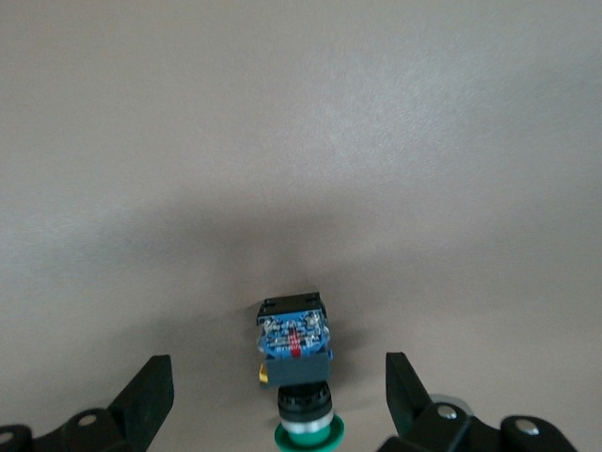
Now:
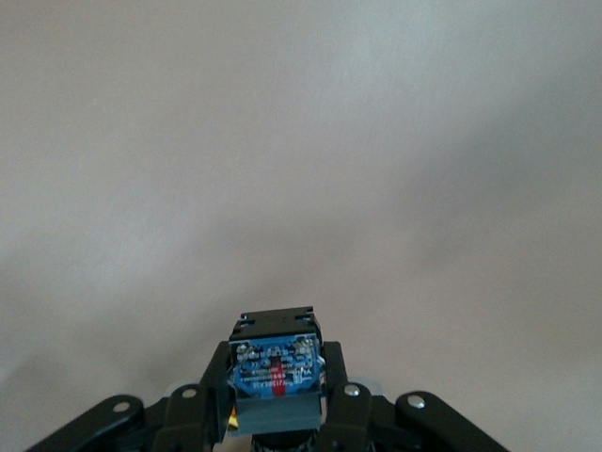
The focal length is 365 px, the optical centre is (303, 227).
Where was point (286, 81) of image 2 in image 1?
[9, 325]
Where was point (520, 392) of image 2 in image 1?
out of view
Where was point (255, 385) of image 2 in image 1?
moved
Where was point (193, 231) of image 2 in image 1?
out of view
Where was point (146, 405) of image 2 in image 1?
on the gripper
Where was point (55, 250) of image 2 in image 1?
out of view
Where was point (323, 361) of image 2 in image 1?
on the gripper
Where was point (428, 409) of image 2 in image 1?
on the gripper
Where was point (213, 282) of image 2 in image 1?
out of view
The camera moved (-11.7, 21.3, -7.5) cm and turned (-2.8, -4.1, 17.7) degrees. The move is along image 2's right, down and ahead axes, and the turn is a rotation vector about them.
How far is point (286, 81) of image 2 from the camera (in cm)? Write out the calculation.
Match in image 1: (9, 325)
Lens distortion: small
Without the rotation = (9, 325) rotated by (2.8, 4.1, -17.7) degrees = (91, 377)
Shift in y = 377 - 81 = 296 px
Pixels from centre = 377 - 227 = 150 px
Depth = (focal length * move down - pixels from centre * move ahead) / shift = (365 * 21.3 - 150 * (-7.5)) / 296 = (7774.5 - (-1125)) / 296 = 8899.5 / 296 = 30.1 cm
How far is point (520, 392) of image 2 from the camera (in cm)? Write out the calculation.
Match in image 1: out of view, so can't triangulate
Depth by eye ≈ 34.5 cm
